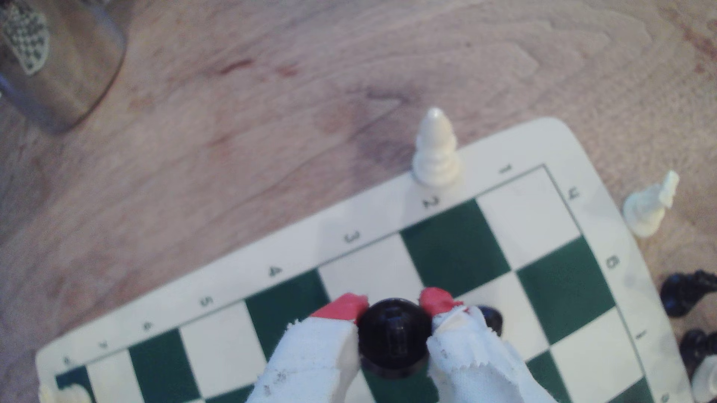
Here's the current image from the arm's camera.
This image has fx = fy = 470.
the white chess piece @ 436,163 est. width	0.6 inches
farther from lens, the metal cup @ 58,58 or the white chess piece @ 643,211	the metal cup
